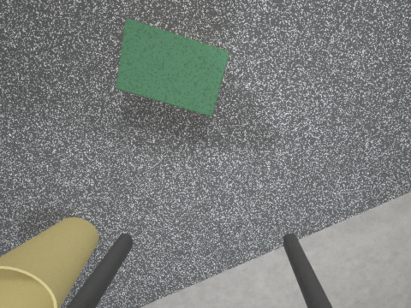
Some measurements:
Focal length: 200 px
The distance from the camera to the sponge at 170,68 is 20.4 centimeters.
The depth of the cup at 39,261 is 22.3 centimeters.
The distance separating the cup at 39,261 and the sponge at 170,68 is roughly 23.5 centimeters.
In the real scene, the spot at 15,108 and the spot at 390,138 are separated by 47.1 centimeters, point to point.
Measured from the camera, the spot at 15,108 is 26.8 centimeters away.
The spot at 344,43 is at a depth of 22.1 centimeters.
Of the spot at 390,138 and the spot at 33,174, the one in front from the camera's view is the spot at 390,138.
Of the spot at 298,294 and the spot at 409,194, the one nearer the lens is the spot at 409,194.
